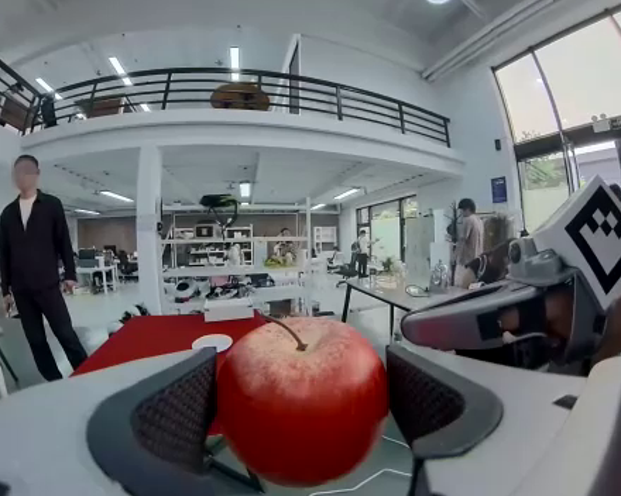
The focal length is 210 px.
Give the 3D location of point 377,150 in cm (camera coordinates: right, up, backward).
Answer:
(104.5, 152.4, -306.0)

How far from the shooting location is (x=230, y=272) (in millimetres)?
2647

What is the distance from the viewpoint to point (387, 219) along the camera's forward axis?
20.169ft

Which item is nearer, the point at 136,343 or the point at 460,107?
the point at 136,343

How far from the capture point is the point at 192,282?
109.65 inches

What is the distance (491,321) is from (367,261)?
6108 millimetres

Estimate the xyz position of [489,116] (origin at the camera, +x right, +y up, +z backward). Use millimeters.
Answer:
(3367, 2466, -2929)

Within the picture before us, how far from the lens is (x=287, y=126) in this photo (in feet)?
8.389

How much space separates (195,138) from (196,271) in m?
1.729

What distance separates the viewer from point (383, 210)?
6.244 meters

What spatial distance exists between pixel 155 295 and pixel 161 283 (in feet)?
0.617

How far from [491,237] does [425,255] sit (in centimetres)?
153.2

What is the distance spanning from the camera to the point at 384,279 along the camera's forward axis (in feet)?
6.052

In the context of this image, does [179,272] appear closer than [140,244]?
No

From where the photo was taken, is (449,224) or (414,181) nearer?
(449,224)

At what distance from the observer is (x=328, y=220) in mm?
6733

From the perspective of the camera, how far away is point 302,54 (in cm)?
300.7

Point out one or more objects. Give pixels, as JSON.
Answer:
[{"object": "apple", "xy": [302, 399]}]
